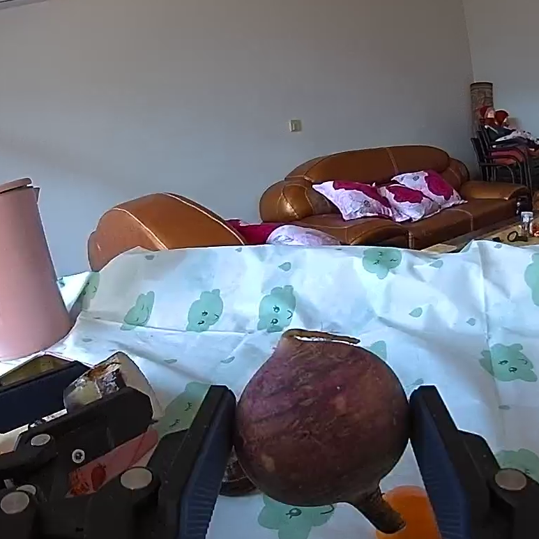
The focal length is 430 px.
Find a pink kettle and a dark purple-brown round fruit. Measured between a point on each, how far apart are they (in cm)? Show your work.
Pink kettle: at (18, 312), depth: about 43.8 cm
Dark purple-brown round fruit: at (320, 436), depth: about 9.8 cm
Difference in the image plane: about 37.6 cm
Depth difference = 43.8 - 9.8 = 34.0 cm
Distance = sqrt(difference in the image plane^2 + depth difference^2) = sqrt(37.6^2 + 34.0^2) = 50.7 cm
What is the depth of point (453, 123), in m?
4.095
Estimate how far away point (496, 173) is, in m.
3.860
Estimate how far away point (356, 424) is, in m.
0.100
